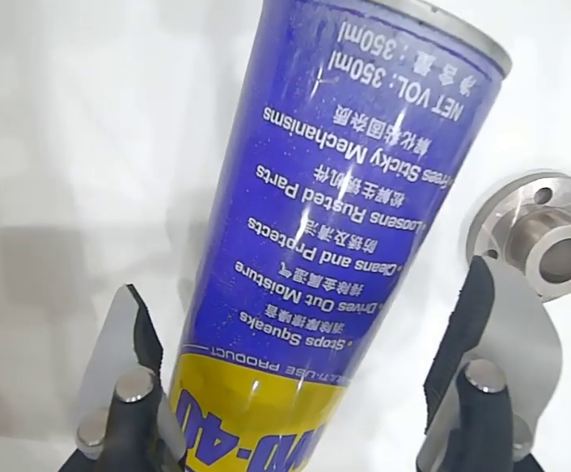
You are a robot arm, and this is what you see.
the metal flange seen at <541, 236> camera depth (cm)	13.5
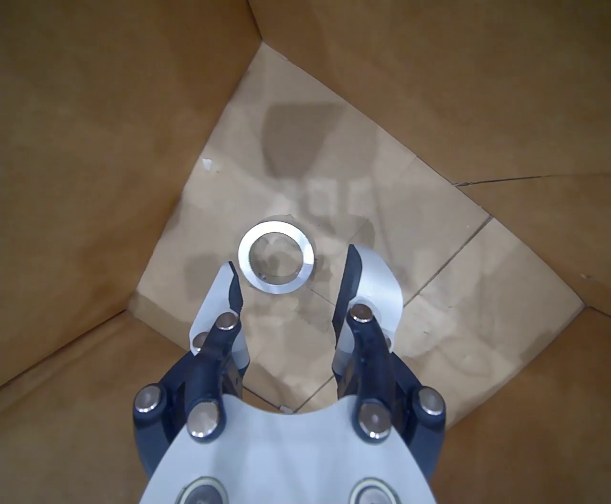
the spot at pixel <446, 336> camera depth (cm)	17.6
